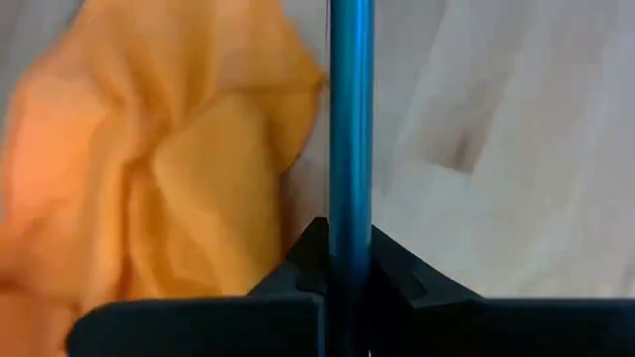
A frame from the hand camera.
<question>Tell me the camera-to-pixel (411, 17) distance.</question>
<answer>Roughly 6.7 in from the viewpoint.</answer>
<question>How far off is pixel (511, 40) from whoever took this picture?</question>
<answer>6.5 in.</answer>
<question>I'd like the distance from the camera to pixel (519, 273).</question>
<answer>That's 6.6 in.</answer>
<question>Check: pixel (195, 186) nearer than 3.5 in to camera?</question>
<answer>No.</answer>
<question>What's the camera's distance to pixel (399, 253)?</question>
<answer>Its depth is about 3.1 in.</answer>
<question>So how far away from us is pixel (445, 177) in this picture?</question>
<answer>Maybe 6.7 in.</answer>
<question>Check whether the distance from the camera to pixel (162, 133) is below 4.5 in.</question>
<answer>No.</answer>
